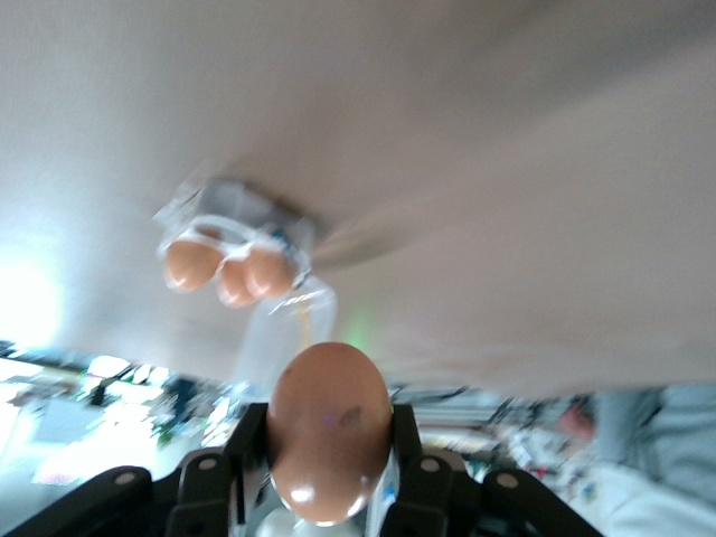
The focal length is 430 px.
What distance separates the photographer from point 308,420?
13.5cm

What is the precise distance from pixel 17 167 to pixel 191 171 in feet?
0.484

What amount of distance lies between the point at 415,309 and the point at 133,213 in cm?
30.2

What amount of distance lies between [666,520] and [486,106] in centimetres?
91.1

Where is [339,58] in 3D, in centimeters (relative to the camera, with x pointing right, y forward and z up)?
(-1.0, 19.8, 9.7)

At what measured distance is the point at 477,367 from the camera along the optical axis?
722 millimetres

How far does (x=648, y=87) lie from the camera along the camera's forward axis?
0.189m

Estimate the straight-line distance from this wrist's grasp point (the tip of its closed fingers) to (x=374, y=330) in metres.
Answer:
0.442

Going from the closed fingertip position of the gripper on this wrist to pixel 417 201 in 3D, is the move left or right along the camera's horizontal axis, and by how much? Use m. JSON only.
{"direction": "right", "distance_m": 0.050}

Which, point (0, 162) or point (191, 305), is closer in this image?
point (0, 162)

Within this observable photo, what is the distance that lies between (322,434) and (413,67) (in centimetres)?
16.1

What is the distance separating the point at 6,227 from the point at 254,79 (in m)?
0.389

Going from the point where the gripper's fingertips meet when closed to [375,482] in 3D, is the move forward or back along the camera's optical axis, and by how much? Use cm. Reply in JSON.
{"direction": "back", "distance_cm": 2.4}

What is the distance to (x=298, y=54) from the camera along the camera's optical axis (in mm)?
199

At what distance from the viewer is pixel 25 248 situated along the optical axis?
496mm

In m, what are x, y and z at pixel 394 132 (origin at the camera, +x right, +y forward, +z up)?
(0.018, 0.237, 0.076)

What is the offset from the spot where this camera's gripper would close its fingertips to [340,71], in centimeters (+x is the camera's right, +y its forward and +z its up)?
(0.1, 4.0, 15.4)

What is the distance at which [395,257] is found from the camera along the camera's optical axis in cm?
38.2

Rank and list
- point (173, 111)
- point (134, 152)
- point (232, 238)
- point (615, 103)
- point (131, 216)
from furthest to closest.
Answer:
point (131, 216)
point (232, 238)
point (134, 152)
point (173, 111)
point (615, 103)

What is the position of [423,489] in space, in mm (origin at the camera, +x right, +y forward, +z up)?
(15, 105, -54)

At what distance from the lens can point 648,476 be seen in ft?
2.660

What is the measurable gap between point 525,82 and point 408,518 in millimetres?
186

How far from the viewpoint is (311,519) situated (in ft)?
0.451

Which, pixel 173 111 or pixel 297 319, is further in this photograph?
pixel 297 319

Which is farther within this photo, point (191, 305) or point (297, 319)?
point (191, 305)

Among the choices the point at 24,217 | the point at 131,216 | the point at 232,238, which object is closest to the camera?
the point at 232,238

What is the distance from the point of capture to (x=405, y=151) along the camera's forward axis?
0.251m
